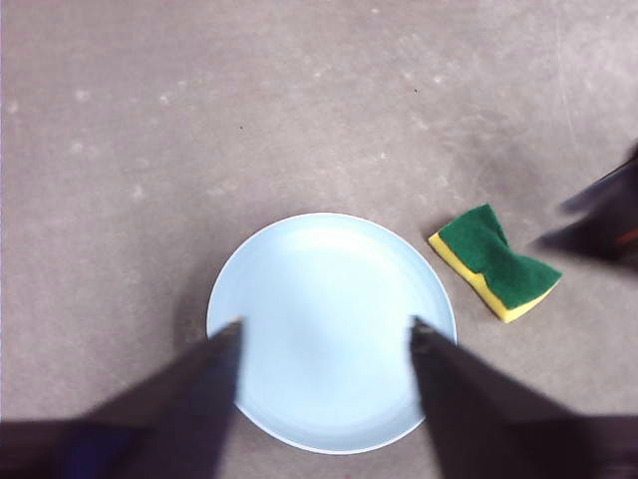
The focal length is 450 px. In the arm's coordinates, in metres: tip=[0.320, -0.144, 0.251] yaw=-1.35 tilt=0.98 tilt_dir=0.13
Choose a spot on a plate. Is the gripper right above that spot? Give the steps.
Plate: at (326, 286)
Going straight down, the gripper lands at: (283, 468)
Offset right in the image ≈ 0.030 m
Offset up in the image ≈ 0.144 m
Image right, in the arm's axes = (cos(yaw), sin(yaw)) = (cos(-1.35), sin(-1.35)) = (0.219, -0.976)
Image up, in the arm's axes = (-sin(yaw), cos(yaw)) = (0.976, 0.219)
Move = offset right × image right + offset up × image up = 0.030 × (0.219, -0.976) + 0.144 × (0.976, 0.219) = (0.147, 0.002) m
New position = tip + move = (0.320, -0.144) + (0.147, 0.002) = (0.467, -0.142) m
Length of the move = √(0.147² + 0.002²) = 0.147 m
Lined up (within 0.02 m)? 0.147 ≥ 0.02, so no
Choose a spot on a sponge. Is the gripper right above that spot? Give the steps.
Sponge: at (512, 281)
Going straight down, the gripper lands at: (283, 468)
Offset right in the image ≈ 0.193 m
Offset up in the image ≈ 0.145 m
Image right, in the arm's axes = (cos(yaw), sin(yaw)) = (cos(-1.35), sin(-1.35)) = (0.219, -0.976)
Image up, in the arm's axes = (-sin(yaw), cos(yaw)) = (0.976, 0.219)
Move = offset right × image right + offset up × image up = 0.193 × (0.219, -0.976) + 0.145 × (0.976, 0.219) = (0.184, -0.157) m
New position = tip + move = (0.320, -0.144) + (0.184, -0.157) = (0.504, -0.301) m
Length of the move = √(0.184² + (-0.157)²) = 0.242 m
Lined up (within 0.02 m)? 0.242 ≥ 0.02, so no
